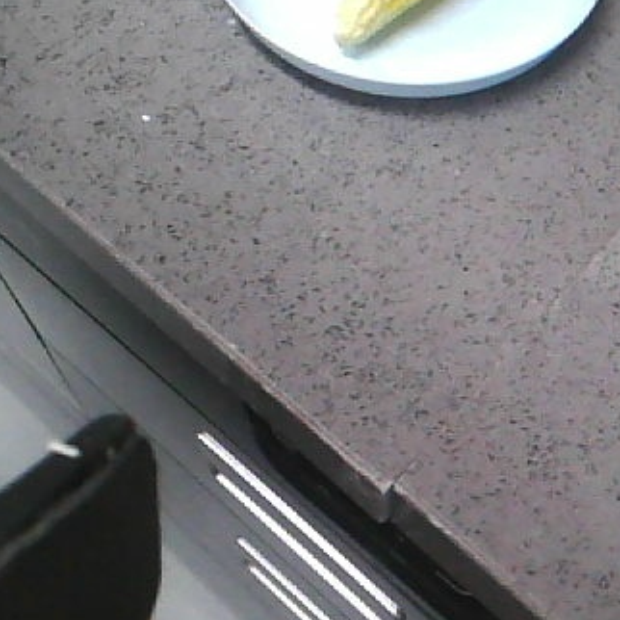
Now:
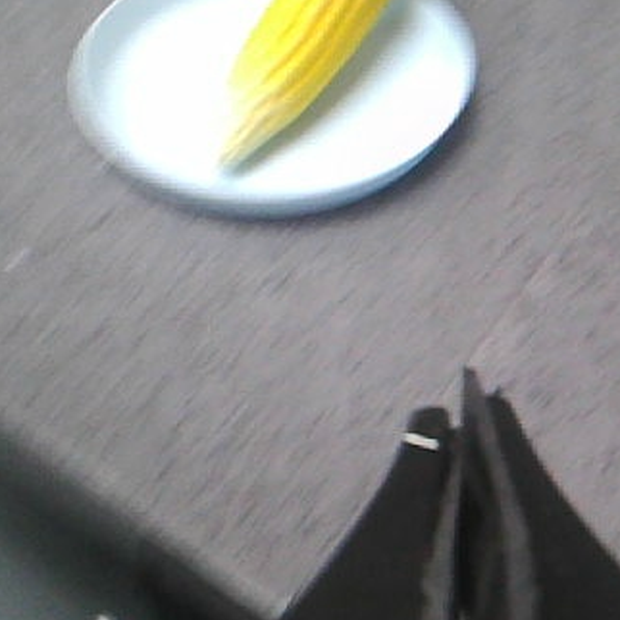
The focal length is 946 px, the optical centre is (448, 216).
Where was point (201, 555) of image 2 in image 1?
[313, 432]
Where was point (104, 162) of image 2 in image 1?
[230, 26]
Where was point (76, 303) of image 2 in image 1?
[201, 169]
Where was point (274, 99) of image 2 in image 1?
out of view
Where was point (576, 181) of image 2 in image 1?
out of view
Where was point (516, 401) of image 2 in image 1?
out of view
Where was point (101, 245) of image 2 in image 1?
[226, 112]
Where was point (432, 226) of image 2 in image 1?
[555, 125]
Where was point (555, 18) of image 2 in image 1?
out of view
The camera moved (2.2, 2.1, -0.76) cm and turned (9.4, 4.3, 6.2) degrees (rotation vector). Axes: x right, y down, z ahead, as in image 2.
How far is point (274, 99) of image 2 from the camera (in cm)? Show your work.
Match in image 1: out of view, so can't triangulate
Depth by eye ≈ 42.3 cm
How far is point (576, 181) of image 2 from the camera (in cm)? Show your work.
Match in image 1: out of view, so can't triangulate
Depth by eye ≈ 44.7 cm
